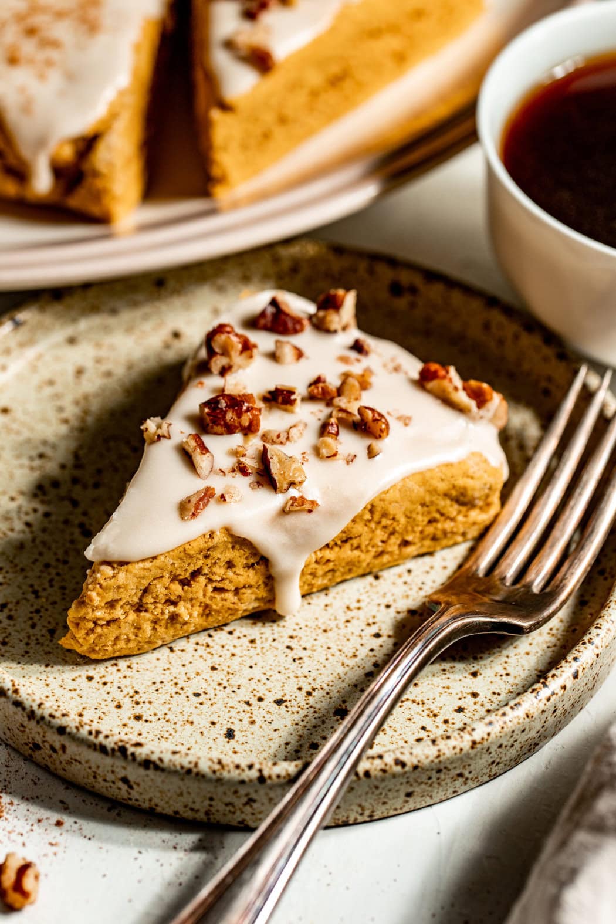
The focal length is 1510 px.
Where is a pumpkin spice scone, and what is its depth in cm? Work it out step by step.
Location: (287, 474)
Edges: (69, 611), (479, 382)
Apparent size = sqrt((479 - 69)^2 + (611 - 382)^2) = 470 px
True size ≈ 9.2 cm
Distance from the camera = focal length * true size / apparent size = 1510 * 9.2 / 470 = 29.6 cm
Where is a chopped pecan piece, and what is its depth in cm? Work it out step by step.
Location: (464, 393)
Edges: (420, 369), (506, 416)
Apparent size = sqrt((506 - 420)^2 + (416 - 369)^2) = 98 px
True size ≈ 2.0 cm
Distance from the camera = focal length * true size / apparent size = 1510 * 2.0 / 98 = 30.8 cm
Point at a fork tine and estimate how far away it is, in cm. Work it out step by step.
Location: (524, 484)
Edges: (477, 571), (587, 368)
Apparent size = sqrt((587 - 477)^2 + (571 - 368)^2) = 231 px
True size ≈ 4.8 cm
Distance from the camera = focal length * true size / apparent size = 1510 * 4.8 / 231 = 31.4 cm
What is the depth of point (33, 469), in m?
0.319
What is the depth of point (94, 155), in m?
0.353
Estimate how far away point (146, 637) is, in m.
0.286
